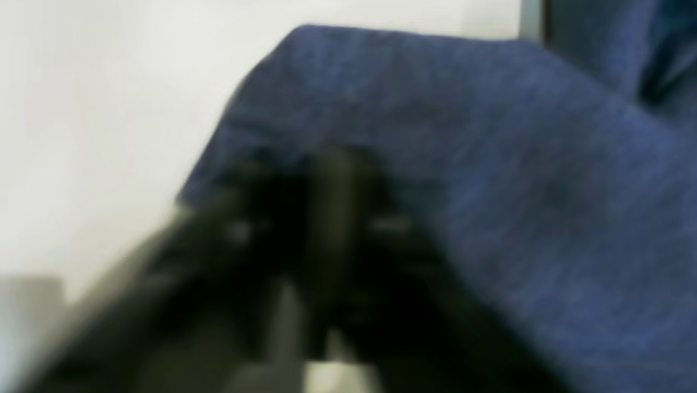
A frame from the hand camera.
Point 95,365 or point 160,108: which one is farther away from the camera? point 160,108
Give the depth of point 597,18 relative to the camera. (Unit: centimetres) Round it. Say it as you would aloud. fourteen centimetres
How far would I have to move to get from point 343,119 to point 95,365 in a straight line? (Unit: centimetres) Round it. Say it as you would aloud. eight centimetres
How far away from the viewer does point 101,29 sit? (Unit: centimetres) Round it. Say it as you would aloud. twelve centimetres
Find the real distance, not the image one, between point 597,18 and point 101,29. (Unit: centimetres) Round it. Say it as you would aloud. thirteen centimetres
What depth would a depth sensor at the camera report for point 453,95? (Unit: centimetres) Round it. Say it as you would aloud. thirteen centimetres
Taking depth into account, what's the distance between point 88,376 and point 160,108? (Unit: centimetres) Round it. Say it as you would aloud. eight centimetres
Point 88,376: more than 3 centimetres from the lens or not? yes
